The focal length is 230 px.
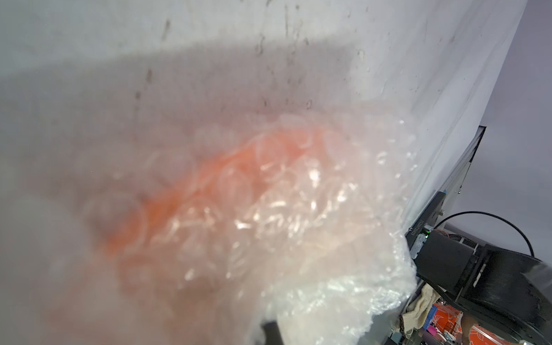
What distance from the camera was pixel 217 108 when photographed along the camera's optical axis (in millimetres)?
58

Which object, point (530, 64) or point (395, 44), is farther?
point (530, 64)

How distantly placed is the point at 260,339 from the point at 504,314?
370 mm

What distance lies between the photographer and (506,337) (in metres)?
0.284

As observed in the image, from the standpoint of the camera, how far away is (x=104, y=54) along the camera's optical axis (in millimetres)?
42

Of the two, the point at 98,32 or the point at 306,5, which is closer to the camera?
the point at 98,32

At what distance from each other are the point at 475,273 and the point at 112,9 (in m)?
0.438

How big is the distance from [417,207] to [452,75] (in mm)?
178

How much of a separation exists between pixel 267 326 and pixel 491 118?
0.603 meters

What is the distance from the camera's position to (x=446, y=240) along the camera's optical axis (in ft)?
1.199

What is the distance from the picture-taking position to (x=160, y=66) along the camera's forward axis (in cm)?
4.7

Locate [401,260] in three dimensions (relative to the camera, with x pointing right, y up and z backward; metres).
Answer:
(0.054, -0.035, -0.105)

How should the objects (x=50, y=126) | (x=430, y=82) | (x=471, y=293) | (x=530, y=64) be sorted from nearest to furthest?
(x=50, y=126) → (x=430, y=82) → (x=471, y=293) → (x=530, y=64)

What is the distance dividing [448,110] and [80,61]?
28.6cm

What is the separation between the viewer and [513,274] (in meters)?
0.306

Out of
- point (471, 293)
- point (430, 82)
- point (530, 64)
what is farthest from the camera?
point (530, 64)

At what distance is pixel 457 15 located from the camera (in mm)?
152

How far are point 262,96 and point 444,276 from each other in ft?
1.297

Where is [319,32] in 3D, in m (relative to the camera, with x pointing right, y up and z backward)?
(0.013, 0.042, -0.075)

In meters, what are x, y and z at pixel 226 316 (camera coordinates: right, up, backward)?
(-0.013, -0.036, -0.061)

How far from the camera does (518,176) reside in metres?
0.510

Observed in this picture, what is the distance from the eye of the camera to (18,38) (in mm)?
34

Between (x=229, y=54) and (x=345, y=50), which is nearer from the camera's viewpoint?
(x=229, y=54)
